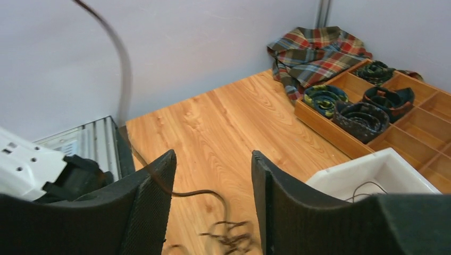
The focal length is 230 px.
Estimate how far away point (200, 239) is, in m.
0.39
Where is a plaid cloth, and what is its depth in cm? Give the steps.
Position in the image: (314, 53)
Endpoints: (273, 77), (349, 34)
Span in the image = √((349 - 273)² + (77 - 34)²) = 87 px
Actual span ≈ 26.1 cm
Depth = focal length × actual span / span in the image = 230 × 26.1 / 87 = 69.0 cm
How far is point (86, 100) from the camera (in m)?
0.61
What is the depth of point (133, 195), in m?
0.08
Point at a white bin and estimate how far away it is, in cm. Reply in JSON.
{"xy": [381, 167], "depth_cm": 40.4}
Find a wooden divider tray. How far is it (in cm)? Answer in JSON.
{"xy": [420, 146], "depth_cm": 42.1}
